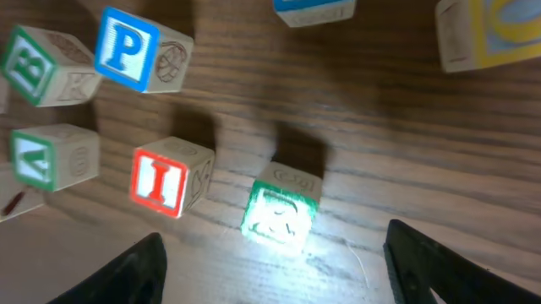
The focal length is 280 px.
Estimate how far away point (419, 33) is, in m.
0.119
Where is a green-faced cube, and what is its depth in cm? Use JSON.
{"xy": [47, 60], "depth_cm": 13.4}
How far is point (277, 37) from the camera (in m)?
0.134
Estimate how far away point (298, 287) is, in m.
0.163
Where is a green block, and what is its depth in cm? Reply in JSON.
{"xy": [32, 149], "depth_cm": 15.0}
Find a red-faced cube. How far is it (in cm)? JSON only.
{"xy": [173, 163], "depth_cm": 12.9}
